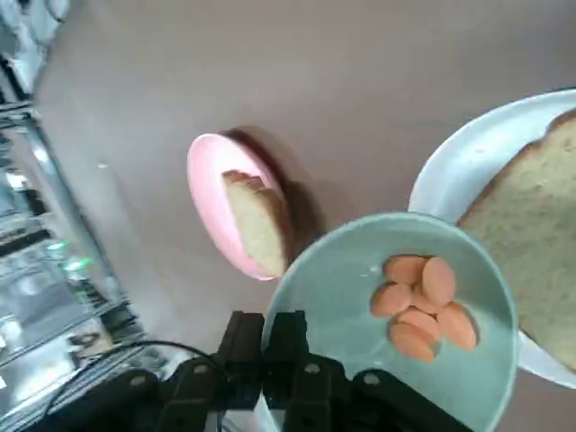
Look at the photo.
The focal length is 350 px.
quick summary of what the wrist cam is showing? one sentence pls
A black gripper is over a brownish table with a pale green bowl of round orange pieces, a pink plate with bread on it, and a white plate holding a large slice of bread.
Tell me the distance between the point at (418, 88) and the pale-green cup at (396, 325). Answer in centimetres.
Just about 15.3 centimeters.
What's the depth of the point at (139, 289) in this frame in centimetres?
I'd say 134.7 centimeters.
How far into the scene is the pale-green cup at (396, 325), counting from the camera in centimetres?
It's roughly 19.0 centimeters from the lens.
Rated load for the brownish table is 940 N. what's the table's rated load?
The table is rated for 940 N.
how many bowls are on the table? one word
One
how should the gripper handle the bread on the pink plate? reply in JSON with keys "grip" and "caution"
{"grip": "close gently on the two flat faces", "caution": "use low force so it isn't crushed, and avoid tipping the plate"}
